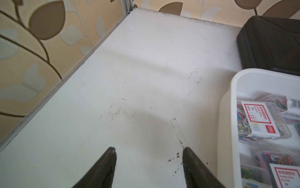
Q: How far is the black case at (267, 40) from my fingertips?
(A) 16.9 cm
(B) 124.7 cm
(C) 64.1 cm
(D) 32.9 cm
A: D
